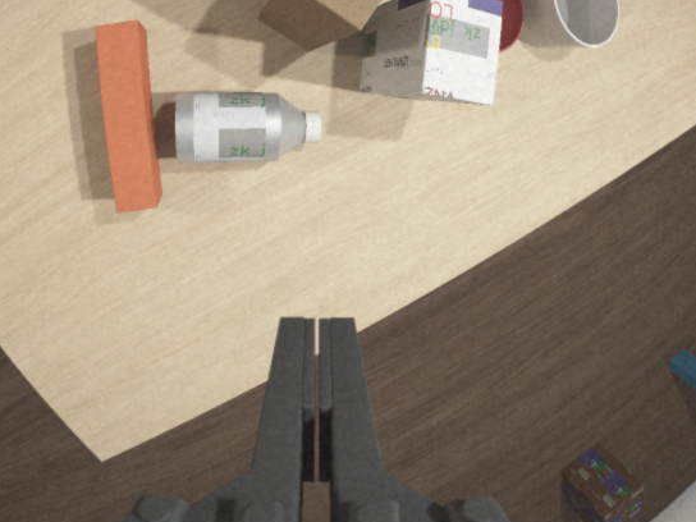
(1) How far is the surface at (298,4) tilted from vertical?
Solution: 0 degrees
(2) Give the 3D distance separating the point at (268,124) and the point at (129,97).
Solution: 4.6 in
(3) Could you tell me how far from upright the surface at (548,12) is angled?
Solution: 0 degrees
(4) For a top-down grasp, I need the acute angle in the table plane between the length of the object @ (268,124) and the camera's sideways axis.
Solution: 3 degrees
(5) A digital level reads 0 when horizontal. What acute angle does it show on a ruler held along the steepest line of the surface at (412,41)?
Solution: 90 degrees
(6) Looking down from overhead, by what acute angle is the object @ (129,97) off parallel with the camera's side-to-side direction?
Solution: 88 degrees
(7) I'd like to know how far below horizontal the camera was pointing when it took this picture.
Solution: 64 degrees
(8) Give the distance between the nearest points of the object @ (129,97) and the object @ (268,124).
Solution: 0.8 in
